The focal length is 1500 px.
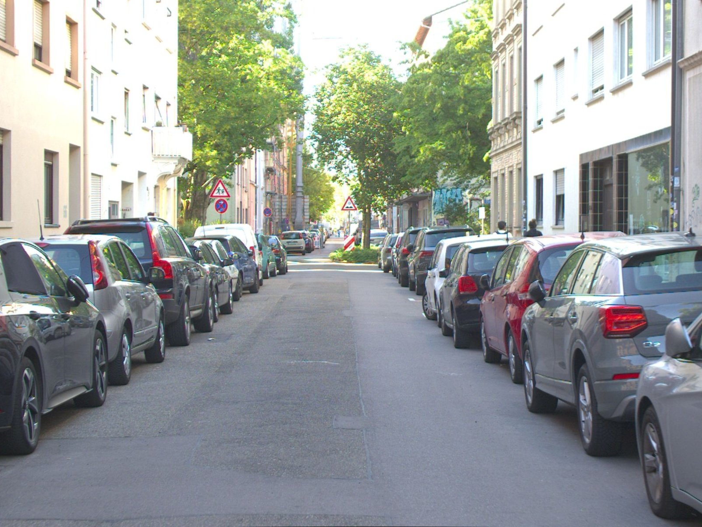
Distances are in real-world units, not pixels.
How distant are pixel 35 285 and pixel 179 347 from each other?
8.61m

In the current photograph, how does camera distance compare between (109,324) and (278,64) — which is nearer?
(109,324)

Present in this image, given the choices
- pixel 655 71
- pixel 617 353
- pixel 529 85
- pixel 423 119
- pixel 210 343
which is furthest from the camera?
pixel 423 119

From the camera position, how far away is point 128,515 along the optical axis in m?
8.23

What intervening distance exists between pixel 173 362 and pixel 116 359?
3.99 meters

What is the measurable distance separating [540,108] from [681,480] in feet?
122

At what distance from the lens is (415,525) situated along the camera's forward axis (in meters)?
7.85

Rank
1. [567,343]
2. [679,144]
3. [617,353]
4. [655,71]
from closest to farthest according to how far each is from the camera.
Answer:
[617,353] → [567,343] → [679,144] → [655,71]

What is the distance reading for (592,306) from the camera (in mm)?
10585

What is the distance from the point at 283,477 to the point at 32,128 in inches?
862

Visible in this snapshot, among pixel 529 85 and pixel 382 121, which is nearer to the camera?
pixel 529 85

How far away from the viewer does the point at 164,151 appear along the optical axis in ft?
166

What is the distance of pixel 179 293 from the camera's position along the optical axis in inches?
776

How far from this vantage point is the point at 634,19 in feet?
98.9

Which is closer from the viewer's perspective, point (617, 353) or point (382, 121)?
point (617, 353)

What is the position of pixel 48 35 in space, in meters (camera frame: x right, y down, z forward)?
(-6.33, -4.74, 31.45)

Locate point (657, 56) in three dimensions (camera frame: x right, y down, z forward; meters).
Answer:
(5.56, -3.72, 27.25)

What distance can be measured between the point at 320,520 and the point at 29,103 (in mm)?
23066

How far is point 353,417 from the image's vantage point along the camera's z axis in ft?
40.5

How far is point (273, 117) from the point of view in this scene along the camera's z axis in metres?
66.0

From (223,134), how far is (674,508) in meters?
55.9

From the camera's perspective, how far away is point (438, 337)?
72.4 ft

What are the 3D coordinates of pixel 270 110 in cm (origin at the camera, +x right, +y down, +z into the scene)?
(-344, -649, 6448)
